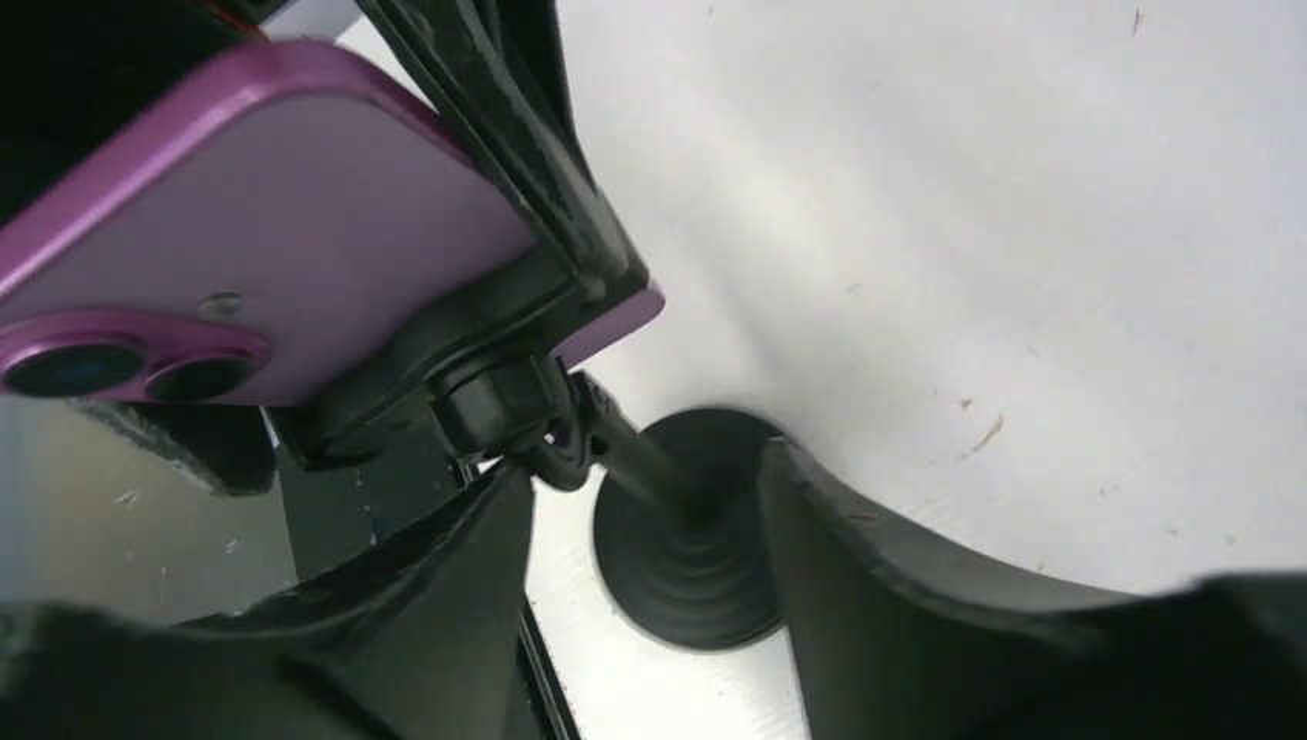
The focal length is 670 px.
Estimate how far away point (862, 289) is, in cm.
32.9
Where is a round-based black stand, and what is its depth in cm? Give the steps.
Pixel: (683, 558)
Opposite edges: (686, 646), (688, 410)
Size in pixels = √((688 − 686)² + (646 − 410)²) = 236 px
True size ≈ 11.0 cm
Distance = focal length × true size ÷ size in pixels = 670 × 11.0 ÷ 236 = 31.2 cm
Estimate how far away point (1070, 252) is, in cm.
29.6
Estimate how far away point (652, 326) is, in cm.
37.1
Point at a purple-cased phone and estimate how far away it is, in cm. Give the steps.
Pixel: (224, 261)
Opposite edges: (20, 392), (434, 112)
Size in pixels = √((434 − 20)² + (392 − 112)²) = 500 px
True size ≈ 6.8 cm
Distance = focal length × true size ÷ size in pixels = 670 × 6.8 ÷ 500 = 9.1 cm
